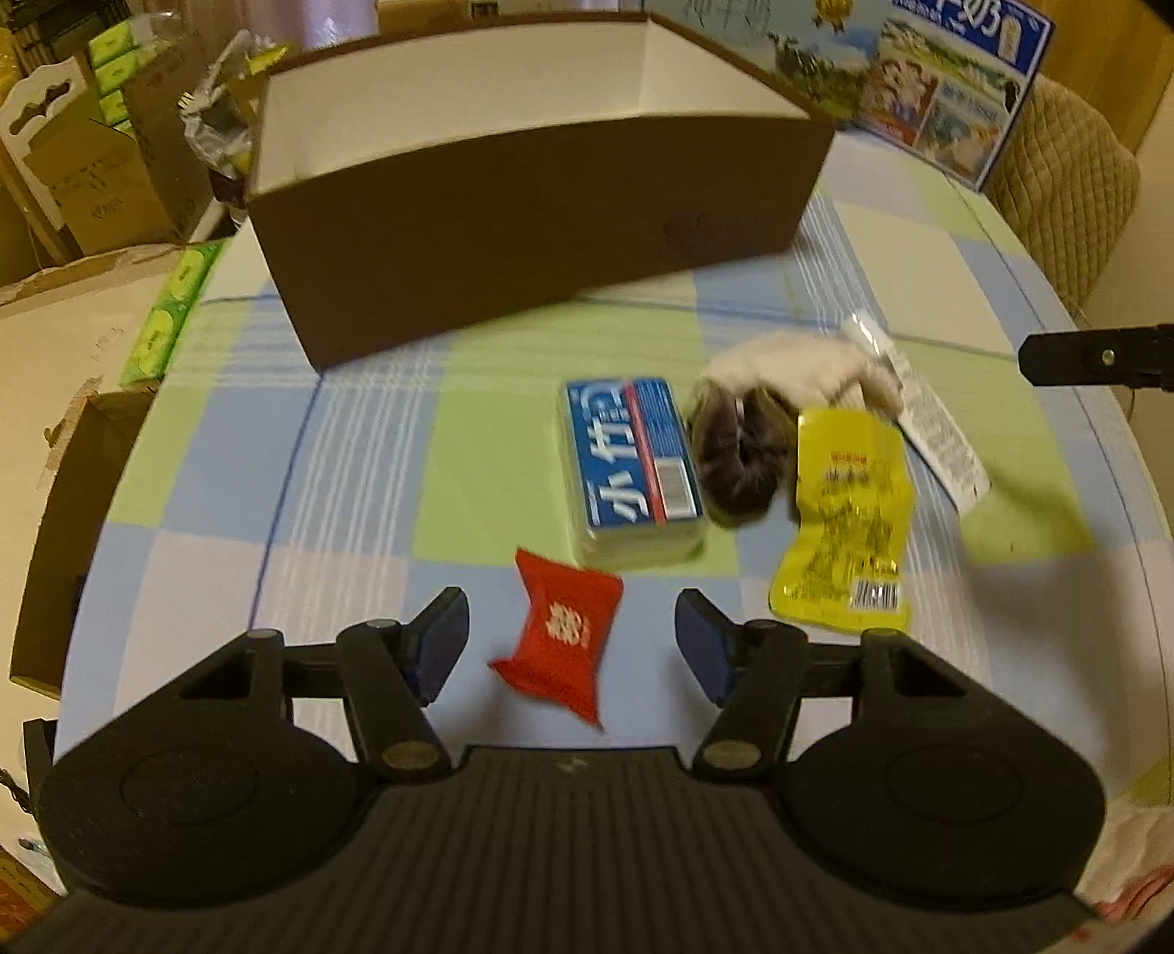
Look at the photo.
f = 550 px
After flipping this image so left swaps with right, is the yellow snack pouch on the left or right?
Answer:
Left.
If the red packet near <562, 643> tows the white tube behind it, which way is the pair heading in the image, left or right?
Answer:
Left.
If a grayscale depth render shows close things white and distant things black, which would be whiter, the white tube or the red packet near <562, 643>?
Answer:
The red packet.
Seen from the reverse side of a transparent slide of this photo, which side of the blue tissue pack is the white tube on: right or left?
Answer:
Left.
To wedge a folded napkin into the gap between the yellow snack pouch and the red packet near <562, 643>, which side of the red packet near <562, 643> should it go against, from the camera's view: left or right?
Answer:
Right.
